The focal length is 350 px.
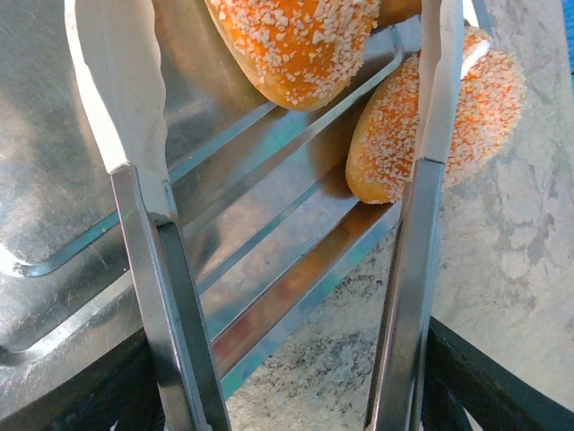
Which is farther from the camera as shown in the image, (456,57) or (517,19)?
(517,19)

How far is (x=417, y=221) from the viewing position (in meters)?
0.08

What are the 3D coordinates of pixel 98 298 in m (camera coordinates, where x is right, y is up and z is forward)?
(-0.069, -0.031, 0.127)

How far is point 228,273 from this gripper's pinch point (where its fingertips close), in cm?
6.3

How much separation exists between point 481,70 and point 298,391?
0.17 metres

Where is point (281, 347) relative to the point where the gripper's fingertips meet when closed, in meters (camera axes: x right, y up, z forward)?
(-0.004, -0.033, 0.076)

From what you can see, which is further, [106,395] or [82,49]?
[82,49]

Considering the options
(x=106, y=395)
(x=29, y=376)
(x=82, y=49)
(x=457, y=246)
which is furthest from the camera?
(x=457, y=246)

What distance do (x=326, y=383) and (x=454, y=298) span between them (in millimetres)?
111

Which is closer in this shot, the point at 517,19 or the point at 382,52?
the point at 382,52

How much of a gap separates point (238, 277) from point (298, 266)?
31mm

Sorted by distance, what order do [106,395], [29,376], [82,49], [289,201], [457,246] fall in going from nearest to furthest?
[106,395] < [82,49] < [29,376] < [289,201] < [457,246]

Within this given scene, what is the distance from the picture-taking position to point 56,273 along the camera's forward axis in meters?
0.12

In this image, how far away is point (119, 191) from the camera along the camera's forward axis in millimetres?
85

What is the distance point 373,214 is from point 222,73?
100 mm

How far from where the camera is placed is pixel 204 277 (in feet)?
0.48

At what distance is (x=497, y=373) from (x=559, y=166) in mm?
305

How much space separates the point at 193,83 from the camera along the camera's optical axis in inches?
5.34

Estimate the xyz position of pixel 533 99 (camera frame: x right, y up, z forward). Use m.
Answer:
(0.185, 0.086, 0.261)

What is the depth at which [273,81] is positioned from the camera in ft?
0.39

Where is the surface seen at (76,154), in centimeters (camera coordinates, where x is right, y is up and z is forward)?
(-7.2, 2.0, 11.9)

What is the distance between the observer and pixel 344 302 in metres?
0.19

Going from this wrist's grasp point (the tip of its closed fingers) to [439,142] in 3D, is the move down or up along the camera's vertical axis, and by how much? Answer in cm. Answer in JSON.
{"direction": "up", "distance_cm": 5.0}

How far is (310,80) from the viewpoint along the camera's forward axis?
0.12 metres

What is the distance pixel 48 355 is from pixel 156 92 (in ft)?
0.32

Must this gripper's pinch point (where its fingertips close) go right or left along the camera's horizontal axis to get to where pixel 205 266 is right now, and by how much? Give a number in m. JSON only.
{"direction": "left", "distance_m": 0.035}

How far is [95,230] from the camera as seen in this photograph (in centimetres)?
12.4
